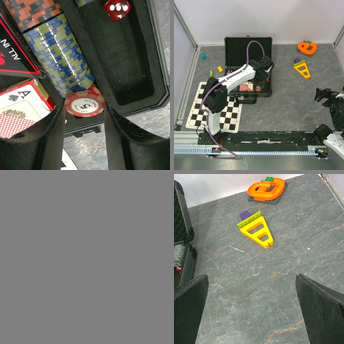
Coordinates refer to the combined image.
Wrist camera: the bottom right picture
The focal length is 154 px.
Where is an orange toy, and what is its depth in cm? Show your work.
Location: (252, 191)
Edge pixels: (249, 195), (284, 185)
Span in pixels = sqrt((284 - 249)^2 + (195 - 185)^2) = 36 px
Physical span: about 14.2 cm
Depth = focal length * physical span / span in pixels = 154 * 14.2 / 36 = 60.7 cm
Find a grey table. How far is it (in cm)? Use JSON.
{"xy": [302, 255], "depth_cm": 44.9}
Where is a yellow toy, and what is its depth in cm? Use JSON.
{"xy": [251, 219], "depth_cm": 54.4}
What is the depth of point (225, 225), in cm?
59.8
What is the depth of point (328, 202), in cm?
53.1
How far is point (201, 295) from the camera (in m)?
0.129
